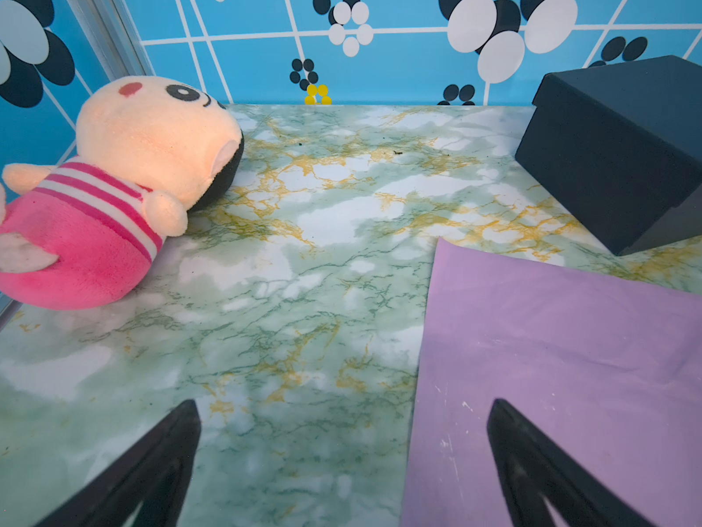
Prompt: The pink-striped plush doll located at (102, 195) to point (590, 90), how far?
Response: 35.3 centimeters

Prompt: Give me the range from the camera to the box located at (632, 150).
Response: 20.4 centimeters

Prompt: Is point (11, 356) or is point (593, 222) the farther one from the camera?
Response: Point (593, 222)

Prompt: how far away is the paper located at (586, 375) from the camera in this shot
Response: 17.9 centimeters

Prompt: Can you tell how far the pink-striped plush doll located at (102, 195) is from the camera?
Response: 17.5 centimeters

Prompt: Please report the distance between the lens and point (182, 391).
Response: 17.4 centimeters

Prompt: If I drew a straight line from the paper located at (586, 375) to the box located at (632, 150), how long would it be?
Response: 14.4 centimeters

